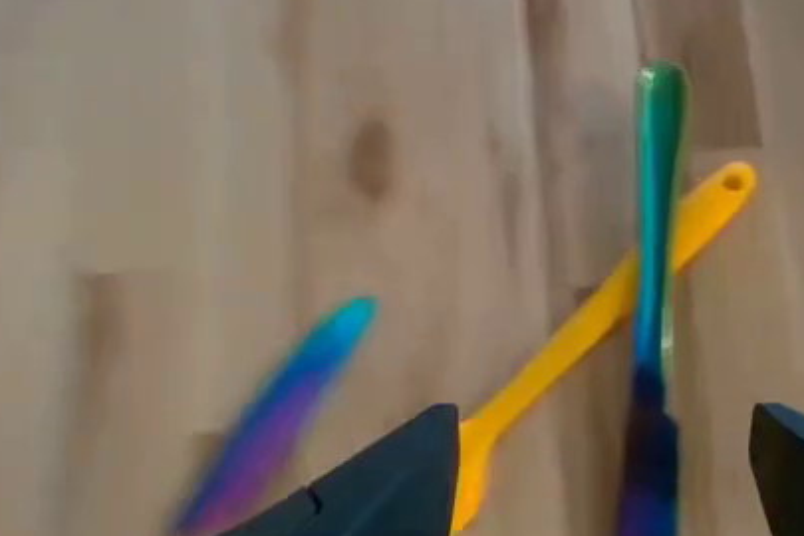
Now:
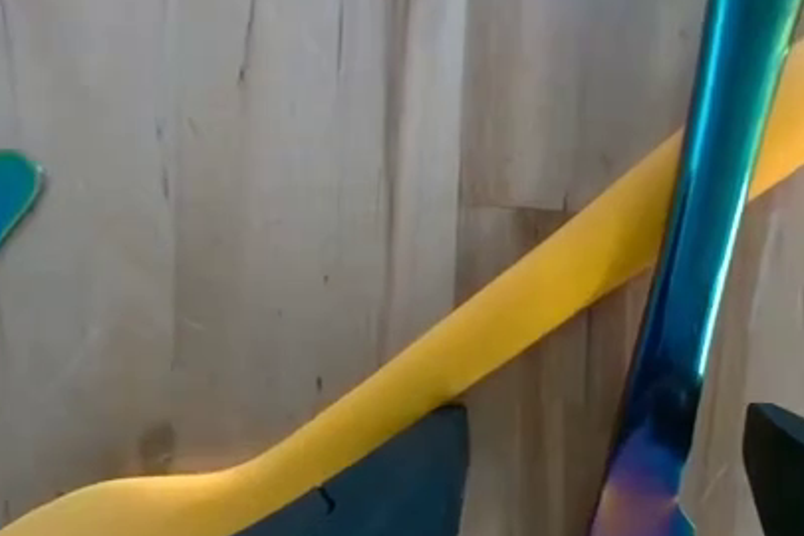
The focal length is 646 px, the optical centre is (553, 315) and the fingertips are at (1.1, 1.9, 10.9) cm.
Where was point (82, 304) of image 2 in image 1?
[393, 357]
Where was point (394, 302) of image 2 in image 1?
[522, 340]
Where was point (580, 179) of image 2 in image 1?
[599, 272]
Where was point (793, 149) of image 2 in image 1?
[692, 243]
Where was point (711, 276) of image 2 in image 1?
[663, 299]
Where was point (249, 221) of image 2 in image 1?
[457, 311]
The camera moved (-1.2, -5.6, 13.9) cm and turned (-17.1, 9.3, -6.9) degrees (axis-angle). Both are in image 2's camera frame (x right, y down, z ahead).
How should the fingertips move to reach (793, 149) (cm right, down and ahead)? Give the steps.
In image 1: (692, 243)
Lens distortion: small
With the camera's turn undone = (692, 243) rotated by (17.1, -9.3, 6.9) degrees = (611, 52)
Parallax in x = 611 - 793 = -182 px
Pixels from centre = 611 - 553 = 58 px
Depth = (focal length * move right - pixels from centre * move ahead) / parallax = (646 * (-1.2) - 58 * 13.9) / (-182) = (-775.2 - 806.2) / (-182) = -1581.4 / (-182) = 8.7 cm
Right of the camera = (x - centre x) * depth / focal length = (793 - 553) * 8.7 / 646 = 3.2 cm
Down from the camera = (y - centre y) * depth / focal length = (149 - 315) * 8.7 / 646 = -2.2 cm
Offset = (right, down, depth) - fingertips = (3.2, -2.2, 8.7) - (1.1, 1.9, 10.9) = (2.1, -4.1, -2.2) cm
If I closed now, would that point be between the fingertips? no
